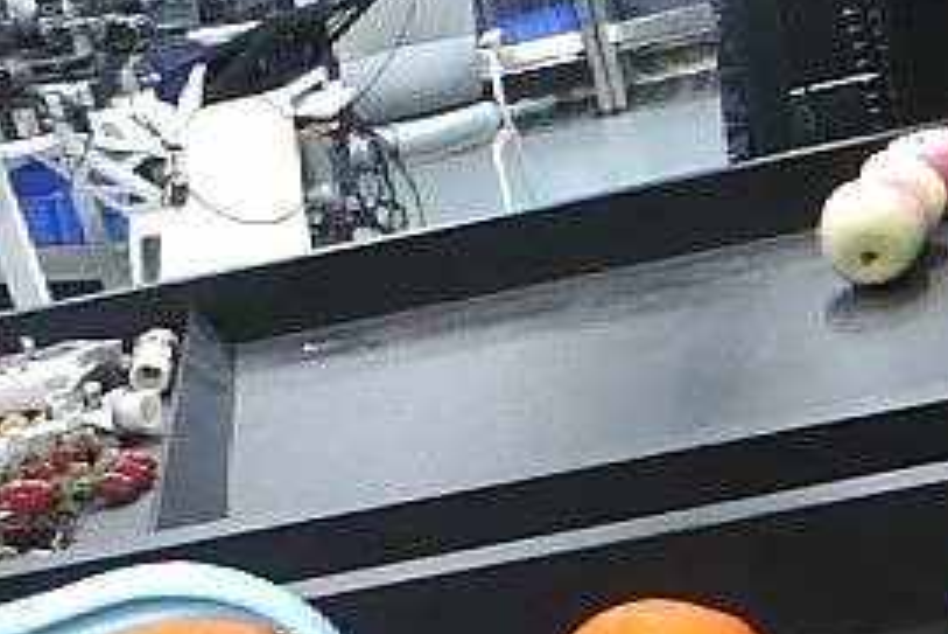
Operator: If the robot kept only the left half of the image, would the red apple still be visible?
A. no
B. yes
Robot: A
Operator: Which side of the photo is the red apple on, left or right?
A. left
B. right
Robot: B
